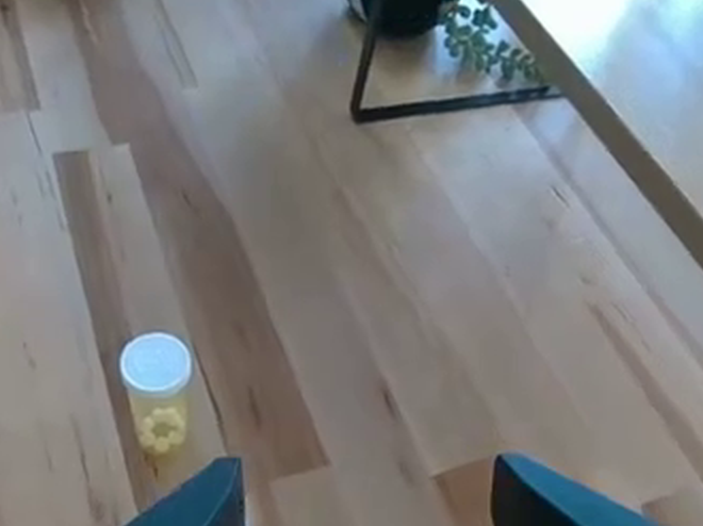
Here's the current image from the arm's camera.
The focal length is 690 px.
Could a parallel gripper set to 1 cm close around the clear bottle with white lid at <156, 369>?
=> No
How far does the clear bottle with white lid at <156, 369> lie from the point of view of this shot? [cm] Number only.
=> 26.3
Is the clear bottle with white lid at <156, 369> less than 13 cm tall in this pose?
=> Yes
